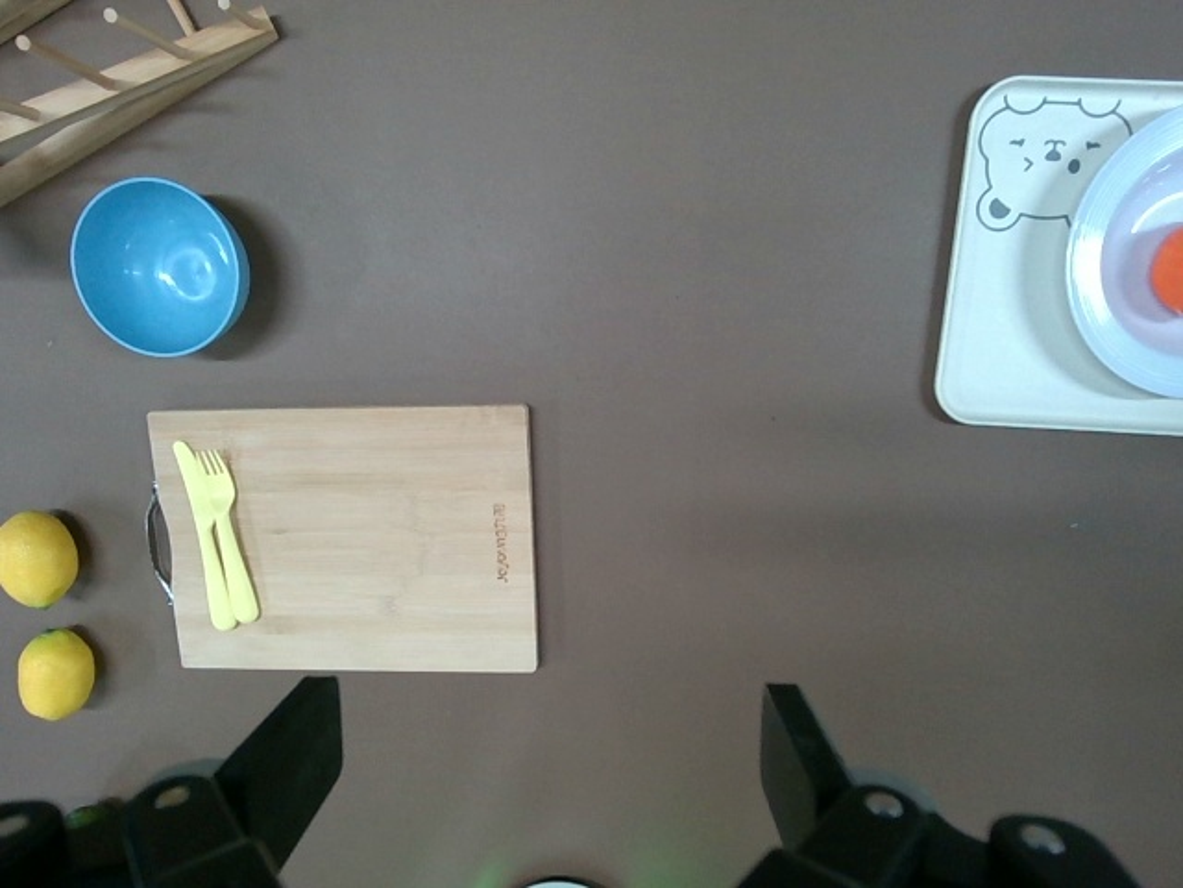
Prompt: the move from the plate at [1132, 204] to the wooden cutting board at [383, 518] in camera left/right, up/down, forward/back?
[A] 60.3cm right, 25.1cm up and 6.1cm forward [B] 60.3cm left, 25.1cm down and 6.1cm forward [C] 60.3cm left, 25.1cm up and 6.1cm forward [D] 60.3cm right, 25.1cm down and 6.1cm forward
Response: [B] 60.3cm left, 25.1cm down and 6.1cm forward

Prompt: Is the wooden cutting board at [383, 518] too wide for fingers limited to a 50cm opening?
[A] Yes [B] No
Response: [B] No

